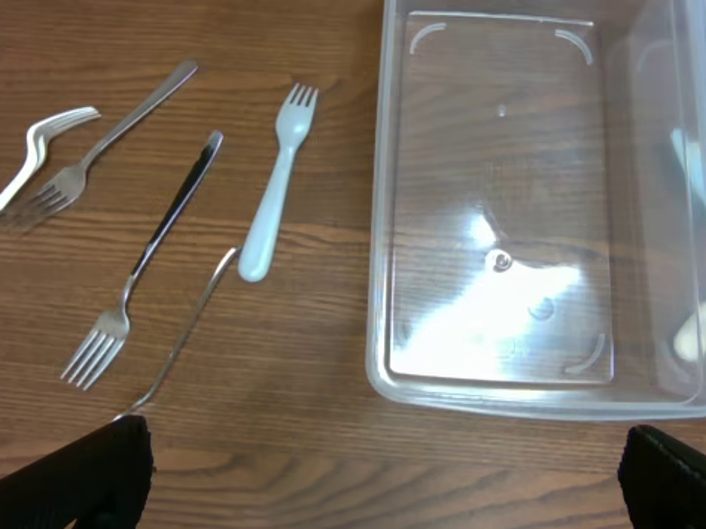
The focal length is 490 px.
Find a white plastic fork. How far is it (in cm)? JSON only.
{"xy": [292, 125], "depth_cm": 36.6}
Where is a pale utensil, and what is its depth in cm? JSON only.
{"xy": [57, 124], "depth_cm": 36.2}
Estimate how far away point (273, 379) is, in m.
0.33
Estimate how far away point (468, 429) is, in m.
0.33
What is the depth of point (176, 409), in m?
0.33
